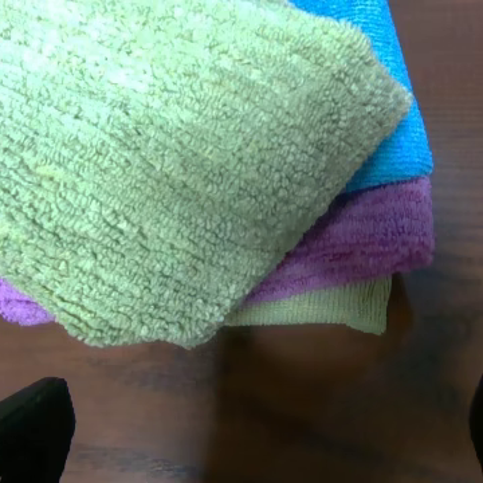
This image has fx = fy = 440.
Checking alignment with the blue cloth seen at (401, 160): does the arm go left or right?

Compared with the jaws, the blue cloth seen at (401, 160) is off to the right.

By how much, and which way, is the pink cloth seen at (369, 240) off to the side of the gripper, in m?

Centering the tool tip on the pink cloth seen at (369, 240) calls for a sideways translation of 0.037 meters to the right.

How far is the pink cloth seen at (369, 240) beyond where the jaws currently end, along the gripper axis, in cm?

Depth-wise, along the approach, the pink cloth seen at (369, 240) lies in front of the fingers by 6.5 centimeters.

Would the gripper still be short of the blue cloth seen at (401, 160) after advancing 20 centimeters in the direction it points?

No.

